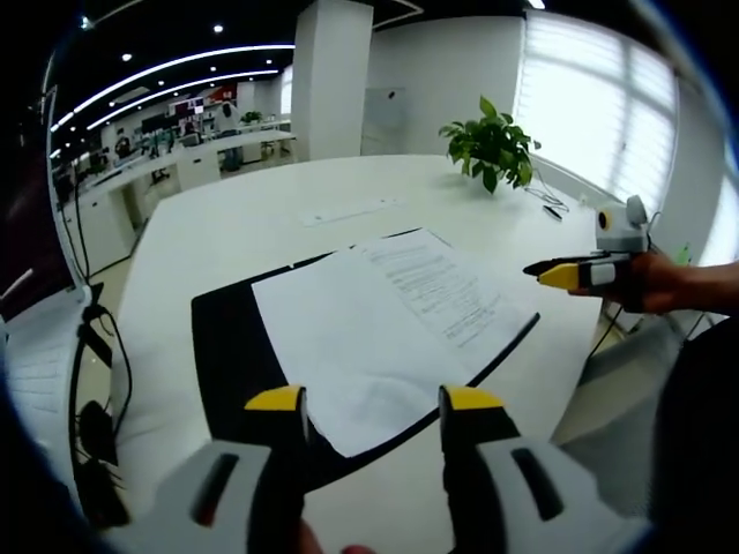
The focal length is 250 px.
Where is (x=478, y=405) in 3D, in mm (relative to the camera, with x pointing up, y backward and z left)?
(-53, -82, -43)

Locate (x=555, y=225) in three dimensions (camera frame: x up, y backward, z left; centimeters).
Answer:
(19.6, -72.0, -70.0)

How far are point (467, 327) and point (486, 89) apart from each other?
275.4 cm

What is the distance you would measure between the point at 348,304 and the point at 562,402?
13.49 inches

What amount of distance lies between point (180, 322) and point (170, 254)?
241mm

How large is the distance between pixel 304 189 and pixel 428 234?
16.76 inches

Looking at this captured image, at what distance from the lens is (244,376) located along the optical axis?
0.239 metres

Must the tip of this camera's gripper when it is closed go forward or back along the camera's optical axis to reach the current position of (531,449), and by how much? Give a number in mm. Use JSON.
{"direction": "back", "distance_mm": 67}

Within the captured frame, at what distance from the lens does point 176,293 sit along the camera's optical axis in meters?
0.322

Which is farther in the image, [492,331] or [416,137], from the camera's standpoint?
[416,137]

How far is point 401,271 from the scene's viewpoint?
39.8 cm

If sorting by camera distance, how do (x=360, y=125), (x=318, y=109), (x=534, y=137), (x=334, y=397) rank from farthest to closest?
1. (x=360, y=125)
2. (x=318, y=109)
3. (x=534, y=137)
4. (x=334, y=397)

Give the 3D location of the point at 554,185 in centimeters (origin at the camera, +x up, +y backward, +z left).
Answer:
(86.9, -170.5, -172.8)

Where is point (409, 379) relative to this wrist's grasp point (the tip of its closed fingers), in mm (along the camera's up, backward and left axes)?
(-55, -137, -38)

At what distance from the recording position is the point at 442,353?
0.917 ft

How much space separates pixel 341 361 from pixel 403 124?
3.348 metres

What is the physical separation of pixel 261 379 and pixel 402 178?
83.8cm

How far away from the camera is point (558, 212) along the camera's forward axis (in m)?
0.875

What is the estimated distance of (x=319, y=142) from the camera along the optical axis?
8.287 ft

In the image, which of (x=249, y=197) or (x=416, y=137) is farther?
(x=416, y=137)

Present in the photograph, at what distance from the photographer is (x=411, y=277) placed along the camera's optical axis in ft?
1.280

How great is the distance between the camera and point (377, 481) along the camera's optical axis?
0.167 meters

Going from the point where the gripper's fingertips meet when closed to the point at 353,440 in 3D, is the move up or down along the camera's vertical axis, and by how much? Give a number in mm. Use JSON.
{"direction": "down", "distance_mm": 100}

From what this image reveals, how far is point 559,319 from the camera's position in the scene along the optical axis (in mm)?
345

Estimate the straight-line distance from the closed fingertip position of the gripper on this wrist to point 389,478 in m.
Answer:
0.143

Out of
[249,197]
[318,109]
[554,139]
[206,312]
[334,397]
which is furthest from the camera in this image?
[318,109]
